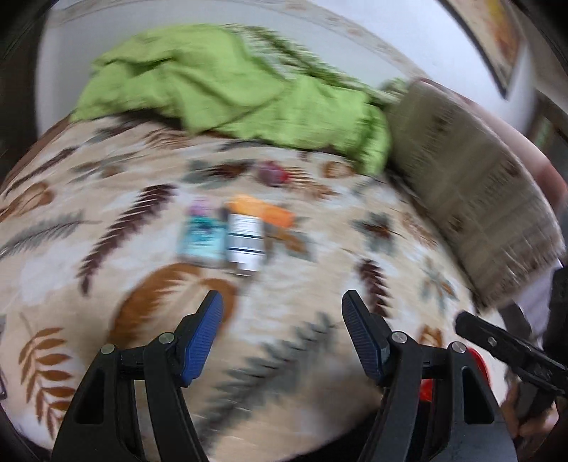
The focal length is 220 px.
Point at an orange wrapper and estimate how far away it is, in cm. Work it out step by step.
Position in the image: (261, 210)
Edges: (230, 200), (294, 221)
Size in pixels = √((294 − 230)² + (221 − 200)²) = 67 px
Real size ≈ 10.7 cm
Distance from the camera = focal length × real size / size in pixels = 220 × 10.7 / 67 = 35.1 cm
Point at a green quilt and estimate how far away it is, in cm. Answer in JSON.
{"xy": [227, 82], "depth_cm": 45.2}
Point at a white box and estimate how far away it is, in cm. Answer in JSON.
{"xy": [245, 241], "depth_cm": 27.0}
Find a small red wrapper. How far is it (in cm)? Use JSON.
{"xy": [272, 173], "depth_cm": 41.9}
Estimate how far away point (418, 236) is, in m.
0.50
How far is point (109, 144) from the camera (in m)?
0.36
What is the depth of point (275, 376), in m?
0.19
